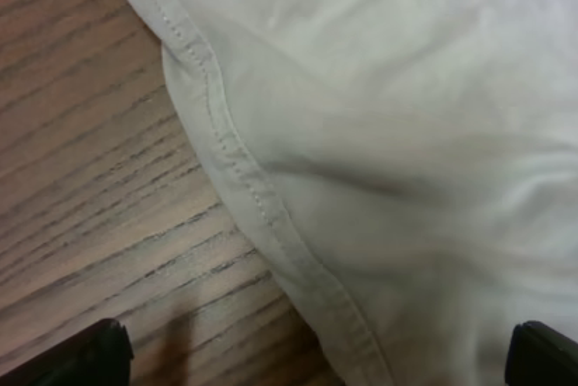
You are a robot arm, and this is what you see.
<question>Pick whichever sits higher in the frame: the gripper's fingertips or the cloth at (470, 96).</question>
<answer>The cloth at (470, 96)</answer>
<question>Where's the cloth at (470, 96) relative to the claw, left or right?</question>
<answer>Right</answer>
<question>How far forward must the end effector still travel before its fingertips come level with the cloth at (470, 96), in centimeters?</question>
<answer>Approx. 6.5 cm</answer>
